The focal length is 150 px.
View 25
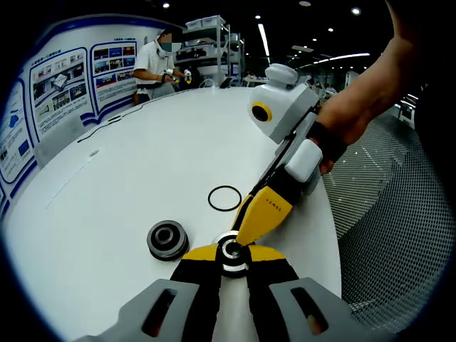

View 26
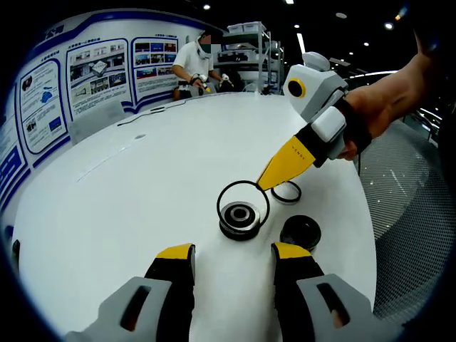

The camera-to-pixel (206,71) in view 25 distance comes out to 228.3 centimeters.
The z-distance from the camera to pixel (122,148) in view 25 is 33.8 centimeters.
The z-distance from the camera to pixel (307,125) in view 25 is 12.2 centimeters.
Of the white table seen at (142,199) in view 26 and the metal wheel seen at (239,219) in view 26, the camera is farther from the white table.
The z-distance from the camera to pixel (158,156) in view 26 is 30.2 centimeters.
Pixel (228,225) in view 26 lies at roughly 14.2 centimeters from the camera.
